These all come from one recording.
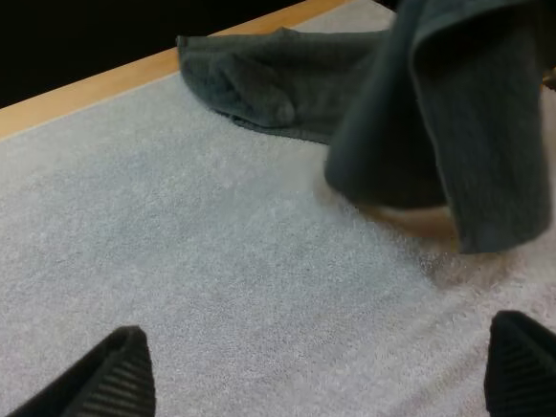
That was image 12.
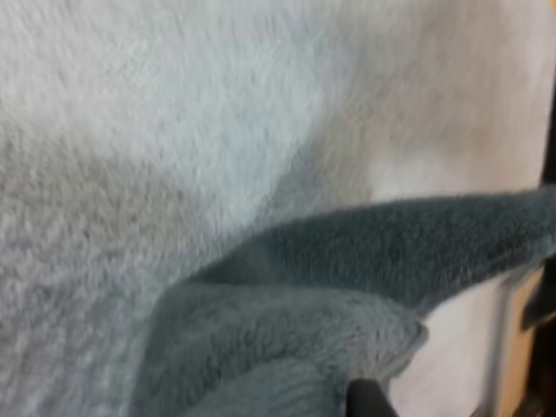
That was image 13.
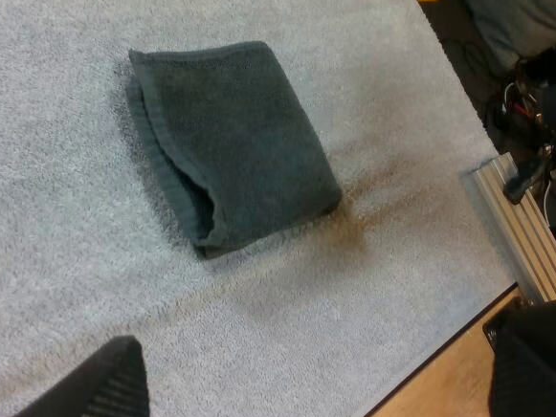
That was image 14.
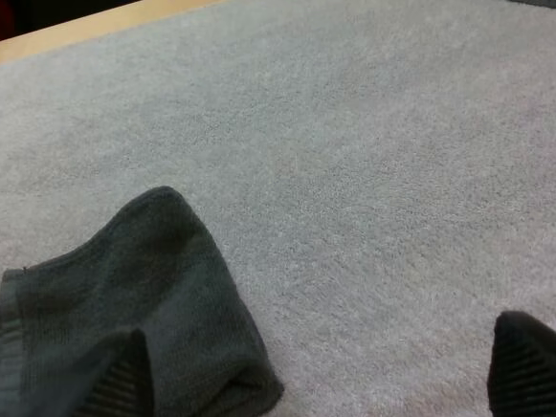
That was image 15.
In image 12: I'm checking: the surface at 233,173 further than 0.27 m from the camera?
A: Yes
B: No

A

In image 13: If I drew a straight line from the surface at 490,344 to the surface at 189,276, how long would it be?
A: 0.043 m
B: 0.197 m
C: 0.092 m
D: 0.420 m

D

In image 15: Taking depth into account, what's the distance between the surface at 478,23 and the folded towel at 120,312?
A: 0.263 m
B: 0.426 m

B

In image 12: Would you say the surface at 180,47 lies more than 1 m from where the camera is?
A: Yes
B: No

B

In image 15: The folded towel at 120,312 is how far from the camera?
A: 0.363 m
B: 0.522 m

A

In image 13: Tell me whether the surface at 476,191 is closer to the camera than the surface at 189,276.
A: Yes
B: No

B

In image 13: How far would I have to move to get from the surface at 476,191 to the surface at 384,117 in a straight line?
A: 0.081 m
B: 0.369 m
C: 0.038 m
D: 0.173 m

D

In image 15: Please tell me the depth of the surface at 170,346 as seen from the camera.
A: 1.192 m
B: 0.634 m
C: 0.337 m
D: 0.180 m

C

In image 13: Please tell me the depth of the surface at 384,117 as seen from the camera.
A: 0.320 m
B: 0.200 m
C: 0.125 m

A

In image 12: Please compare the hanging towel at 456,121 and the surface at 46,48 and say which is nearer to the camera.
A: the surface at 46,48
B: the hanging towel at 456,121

B

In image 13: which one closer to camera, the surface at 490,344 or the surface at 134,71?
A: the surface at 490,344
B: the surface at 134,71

B

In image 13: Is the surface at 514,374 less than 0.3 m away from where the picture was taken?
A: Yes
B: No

B

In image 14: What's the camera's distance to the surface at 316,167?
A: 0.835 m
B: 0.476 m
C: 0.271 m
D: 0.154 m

B

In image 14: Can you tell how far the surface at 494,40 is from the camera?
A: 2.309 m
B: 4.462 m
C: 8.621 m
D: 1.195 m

D

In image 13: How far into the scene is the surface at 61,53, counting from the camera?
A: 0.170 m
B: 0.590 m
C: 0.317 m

A

